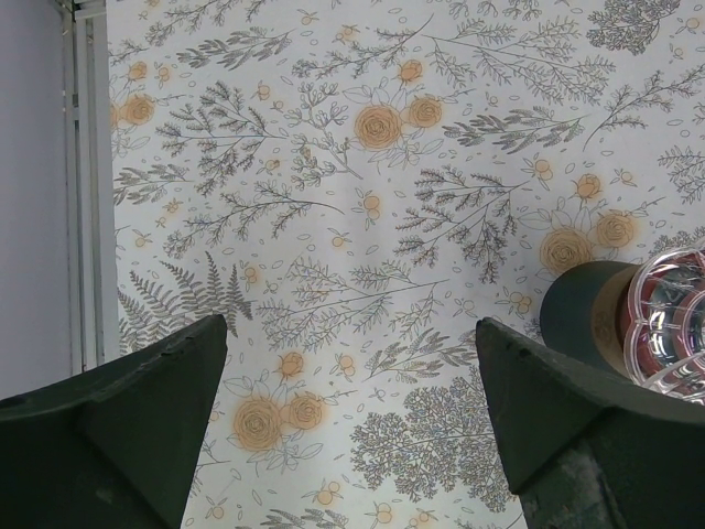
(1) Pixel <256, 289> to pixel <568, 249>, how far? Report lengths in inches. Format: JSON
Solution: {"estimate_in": 9.9}
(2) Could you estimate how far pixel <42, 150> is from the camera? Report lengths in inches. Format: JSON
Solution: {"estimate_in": 16.5}
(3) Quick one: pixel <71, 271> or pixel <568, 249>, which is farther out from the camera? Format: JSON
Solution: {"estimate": "pixel <71, 271>"}
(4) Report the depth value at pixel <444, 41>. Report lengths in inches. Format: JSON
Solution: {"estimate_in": 14.2}
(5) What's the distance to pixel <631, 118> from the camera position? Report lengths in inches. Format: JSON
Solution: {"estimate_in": 13.2}
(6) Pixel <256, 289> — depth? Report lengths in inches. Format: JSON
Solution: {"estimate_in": 14.2}
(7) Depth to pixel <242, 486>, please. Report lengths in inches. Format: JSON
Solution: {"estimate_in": 13.5}
